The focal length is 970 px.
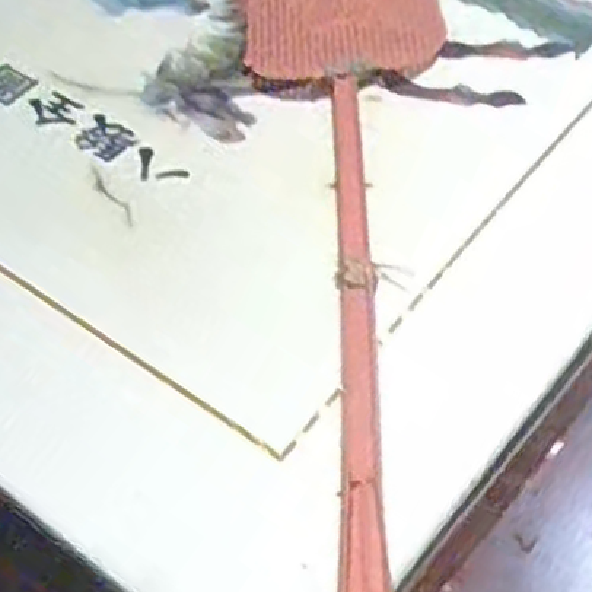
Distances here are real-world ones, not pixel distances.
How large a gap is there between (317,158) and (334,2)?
121mm

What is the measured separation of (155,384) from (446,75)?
276 mm

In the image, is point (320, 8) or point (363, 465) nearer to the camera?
point (363, 465)

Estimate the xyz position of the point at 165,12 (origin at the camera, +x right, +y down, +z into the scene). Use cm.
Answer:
(-8.4, -18.5, 65.9)

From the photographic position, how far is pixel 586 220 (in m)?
0.496

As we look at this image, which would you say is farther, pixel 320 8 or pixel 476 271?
pixel 320 8

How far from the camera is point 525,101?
1.801 ft

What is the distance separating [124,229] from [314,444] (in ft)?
0.642

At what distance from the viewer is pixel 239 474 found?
437 millimetres

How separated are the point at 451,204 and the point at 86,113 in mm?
238

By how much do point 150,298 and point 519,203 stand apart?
0.713 feet

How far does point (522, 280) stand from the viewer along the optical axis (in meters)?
0.483

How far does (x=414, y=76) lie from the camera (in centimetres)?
57.4

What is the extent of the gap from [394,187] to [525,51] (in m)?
0.135

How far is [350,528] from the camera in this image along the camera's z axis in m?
0.403

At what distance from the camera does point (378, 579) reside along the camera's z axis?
0.393 meters

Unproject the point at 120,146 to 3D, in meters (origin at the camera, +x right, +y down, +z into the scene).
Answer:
(-0.101, -0.086, 0.585)

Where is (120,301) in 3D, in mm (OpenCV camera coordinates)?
(-98, 3, 566)

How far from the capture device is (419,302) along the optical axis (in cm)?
48.0

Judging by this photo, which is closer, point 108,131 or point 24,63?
point 108,131

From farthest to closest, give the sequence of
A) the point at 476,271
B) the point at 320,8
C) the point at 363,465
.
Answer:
1. the point at 320,8
2. the point at 476,271
3. the point at 363,465

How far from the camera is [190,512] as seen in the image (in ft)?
1.408

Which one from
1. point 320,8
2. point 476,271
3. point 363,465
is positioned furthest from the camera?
point 320,8
